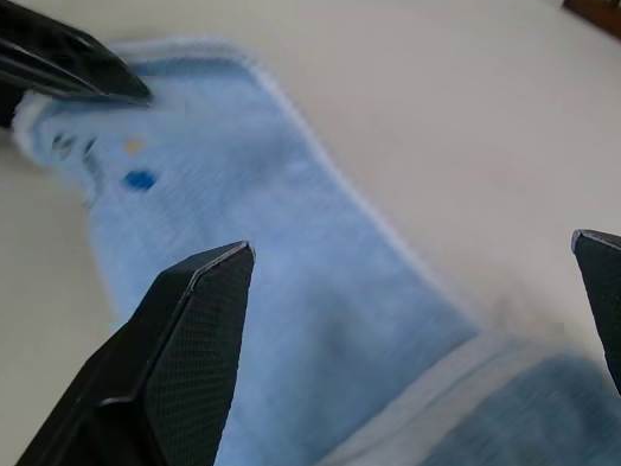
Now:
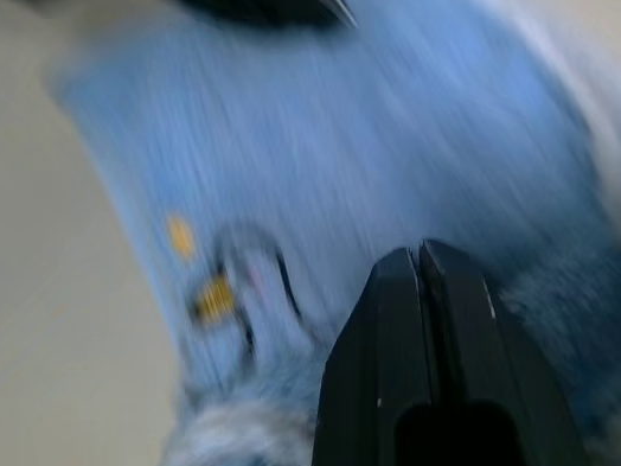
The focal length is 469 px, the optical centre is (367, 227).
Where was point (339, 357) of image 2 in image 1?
on the gripper
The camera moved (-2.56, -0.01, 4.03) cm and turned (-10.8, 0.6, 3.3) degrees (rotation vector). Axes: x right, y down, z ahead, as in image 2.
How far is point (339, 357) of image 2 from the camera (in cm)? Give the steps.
Match in image 1: it moves with the camera, so can't triangulate
Depth by eye ≈ 6.7 cm
